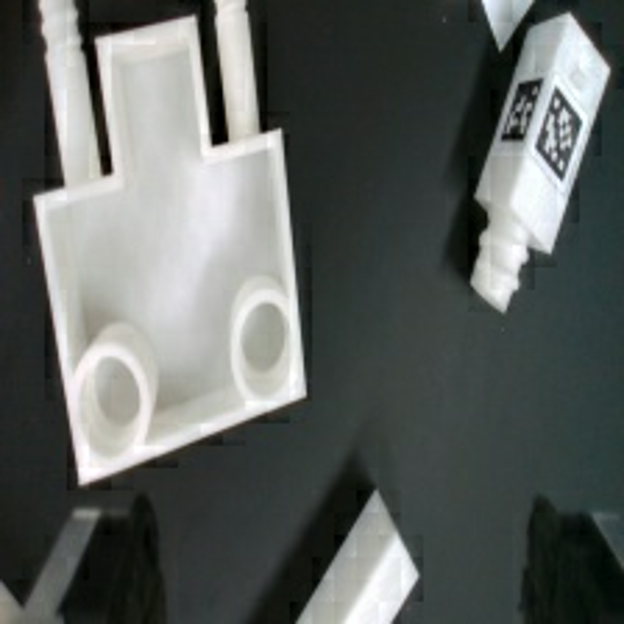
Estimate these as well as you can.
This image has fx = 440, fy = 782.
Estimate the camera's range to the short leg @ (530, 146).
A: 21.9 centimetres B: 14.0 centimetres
A

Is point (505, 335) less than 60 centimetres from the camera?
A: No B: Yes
B

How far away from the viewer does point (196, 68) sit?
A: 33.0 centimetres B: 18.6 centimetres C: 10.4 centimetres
B

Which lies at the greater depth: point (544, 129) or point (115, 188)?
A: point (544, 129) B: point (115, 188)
A

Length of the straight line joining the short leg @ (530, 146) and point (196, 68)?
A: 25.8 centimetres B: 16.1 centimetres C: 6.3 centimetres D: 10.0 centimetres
B

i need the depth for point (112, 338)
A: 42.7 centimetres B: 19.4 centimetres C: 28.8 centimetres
B

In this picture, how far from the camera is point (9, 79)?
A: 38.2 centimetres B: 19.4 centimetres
B

